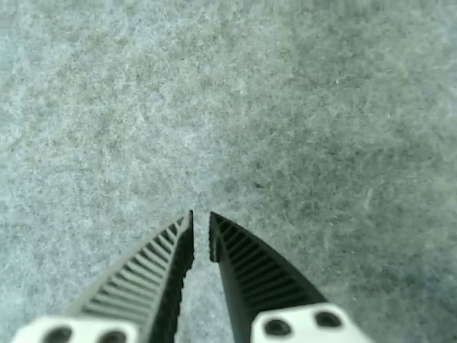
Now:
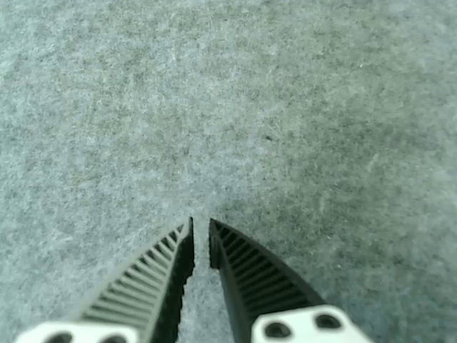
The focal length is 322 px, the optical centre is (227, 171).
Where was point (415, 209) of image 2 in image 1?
[419, 226]
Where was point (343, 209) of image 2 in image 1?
[348, 240]
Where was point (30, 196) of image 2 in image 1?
[49, 288]
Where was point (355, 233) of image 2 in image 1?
[364, 262]
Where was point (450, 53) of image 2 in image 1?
[431, 42]
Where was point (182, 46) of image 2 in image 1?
[146, 99]
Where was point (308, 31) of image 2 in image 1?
[273, 52]
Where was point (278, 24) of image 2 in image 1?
[240, 50]
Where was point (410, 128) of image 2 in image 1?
[401, 141]
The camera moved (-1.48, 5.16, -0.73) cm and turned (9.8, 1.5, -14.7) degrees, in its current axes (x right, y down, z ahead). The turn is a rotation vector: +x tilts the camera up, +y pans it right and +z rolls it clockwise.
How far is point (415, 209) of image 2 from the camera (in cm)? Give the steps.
Match in image 1: (419, 226)
Lens distortion: small
Corrected for the turn = (419, 226) rotated by (-9.8, -1.5, 14.7) degrees = (390, 332)
Disparity in y = 332 - 209 = 123 px
Pixels from centre = 332 - 171 = 161 px
Depth = (focal length * move down - pixels from centre * move ahead) / disparity = (322 * 5.16 - 161 * (-0.73)) / 123 = (1661.52 - (-117.53)) / 123 = 1779.05 / 123 = 14.5 cm
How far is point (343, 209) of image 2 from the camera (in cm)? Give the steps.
Match in image 1: (348, 240)
Lens distortion: small
Corrected for the turn = (348, 240) rotated by (-9.8, -1.5, 14.7) degrees = (316, 329)
Disparity in y = 329 - 209 = 120 px
Pixels from centre = 329 - 171 = 158 px
Depth = (focal length * move down - pixels from centre * move ahead) / disparity = (322 * 5.16 - 158 * (-0.73)) / 120 = (1661.52 - (-115.34)) / 120 = 1776.86 / 120 = 14.8 cm
